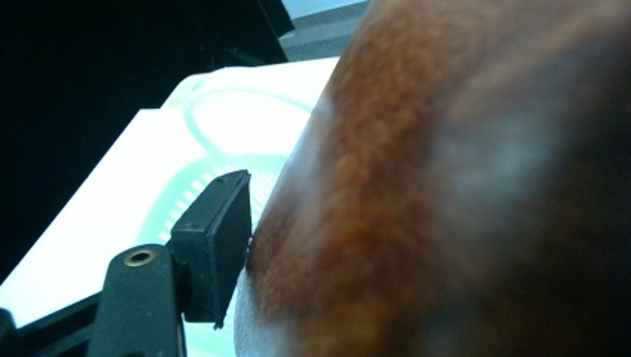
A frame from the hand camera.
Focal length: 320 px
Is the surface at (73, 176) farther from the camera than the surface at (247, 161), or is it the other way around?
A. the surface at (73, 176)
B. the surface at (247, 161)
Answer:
A.
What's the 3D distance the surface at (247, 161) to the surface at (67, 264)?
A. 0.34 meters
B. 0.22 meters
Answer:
B.
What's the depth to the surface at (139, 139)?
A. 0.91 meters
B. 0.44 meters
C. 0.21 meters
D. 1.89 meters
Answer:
B.
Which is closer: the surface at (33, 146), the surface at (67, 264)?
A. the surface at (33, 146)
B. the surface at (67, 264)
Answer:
B.
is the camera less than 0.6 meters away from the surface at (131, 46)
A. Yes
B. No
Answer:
B.
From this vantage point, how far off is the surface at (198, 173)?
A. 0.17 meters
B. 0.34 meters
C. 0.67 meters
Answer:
B.
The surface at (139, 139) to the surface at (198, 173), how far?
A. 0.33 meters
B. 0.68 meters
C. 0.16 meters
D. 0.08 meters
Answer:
C.
